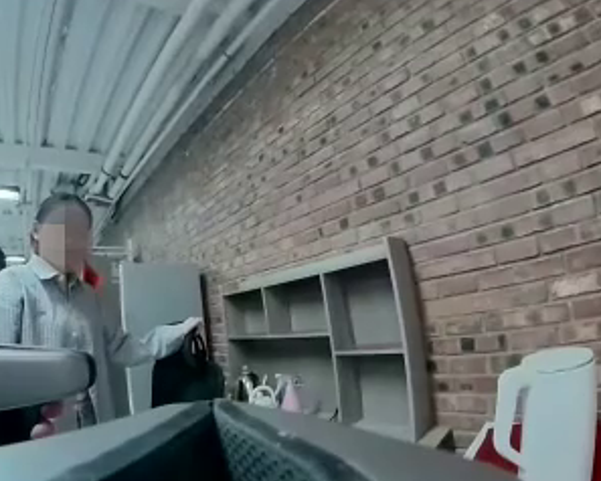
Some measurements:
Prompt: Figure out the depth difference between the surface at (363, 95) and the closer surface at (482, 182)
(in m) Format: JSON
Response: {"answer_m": 0.3}

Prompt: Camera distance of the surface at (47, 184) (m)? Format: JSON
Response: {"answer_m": 2.7}

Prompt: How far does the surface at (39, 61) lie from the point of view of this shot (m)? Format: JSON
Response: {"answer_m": 1.3}

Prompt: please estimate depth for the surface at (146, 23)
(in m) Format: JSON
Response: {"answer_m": 1.5}

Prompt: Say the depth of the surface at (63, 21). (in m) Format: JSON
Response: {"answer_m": 1.2}

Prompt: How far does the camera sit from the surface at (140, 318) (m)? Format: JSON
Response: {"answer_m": 1.4}

